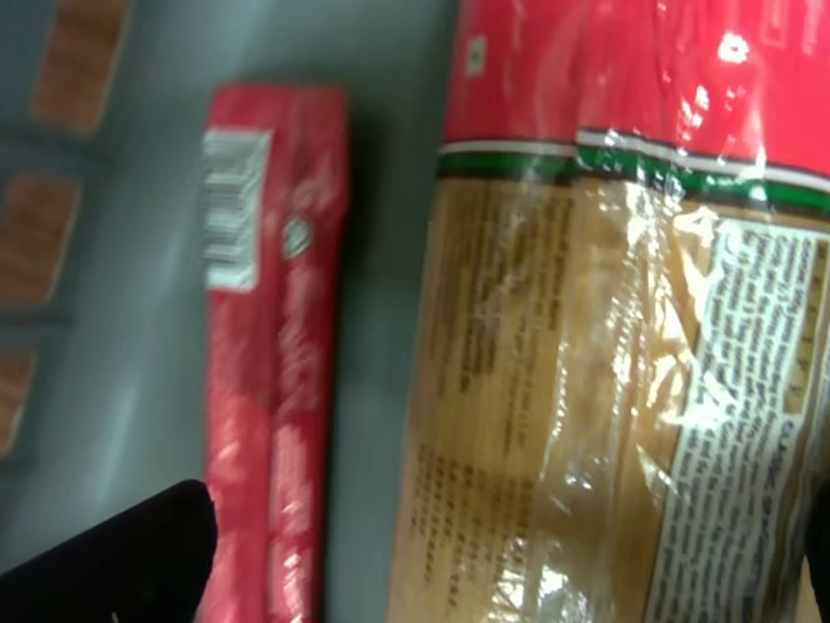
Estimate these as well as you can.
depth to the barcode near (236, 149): 10.9 centimetres
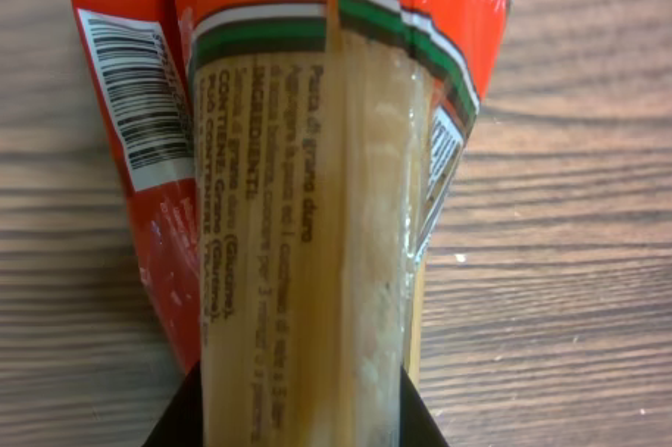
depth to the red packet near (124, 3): 11.3 centimetres
